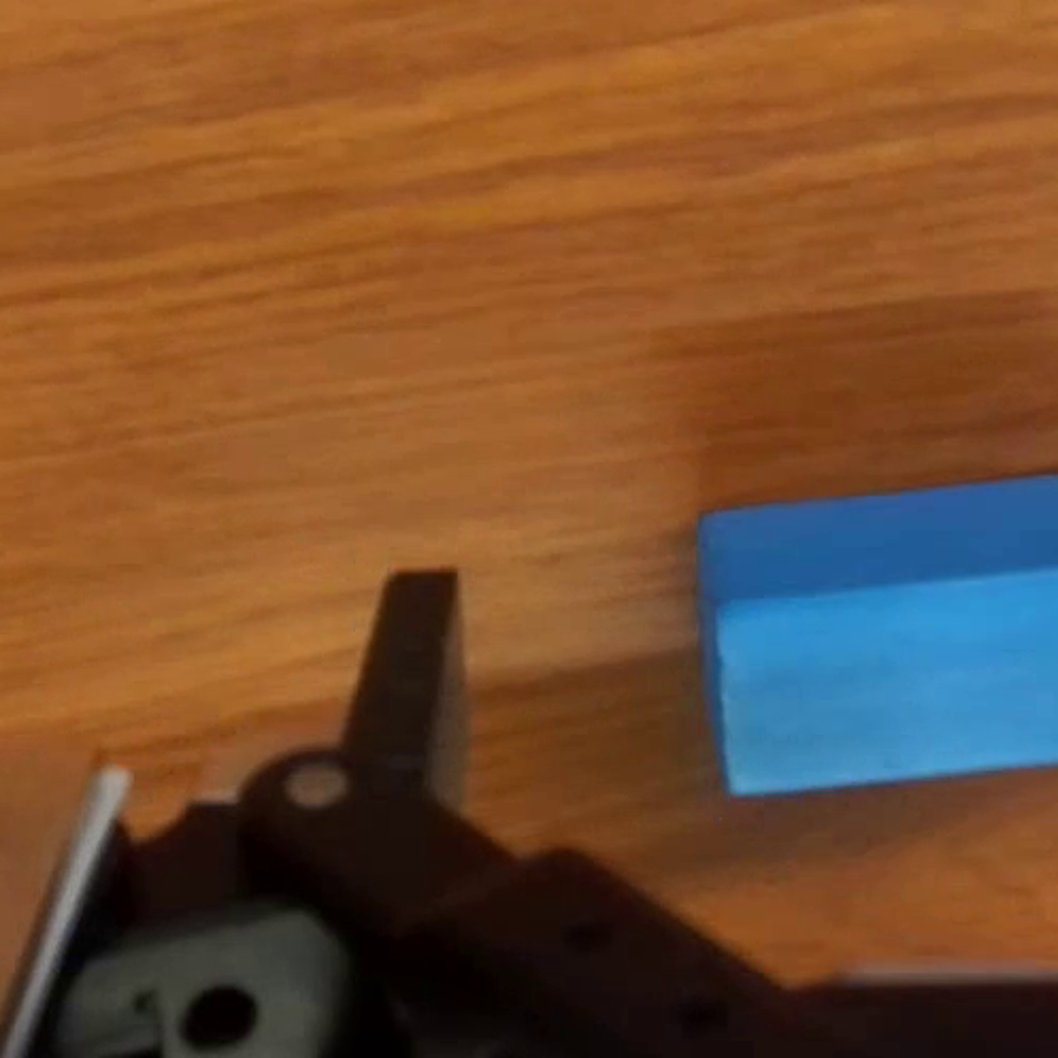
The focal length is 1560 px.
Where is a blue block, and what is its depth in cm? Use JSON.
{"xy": [954, 629], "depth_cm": 18.9}
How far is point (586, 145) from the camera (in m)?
0.20
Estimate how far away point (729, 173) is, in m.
0.20
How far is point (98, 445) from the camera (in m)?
0.21
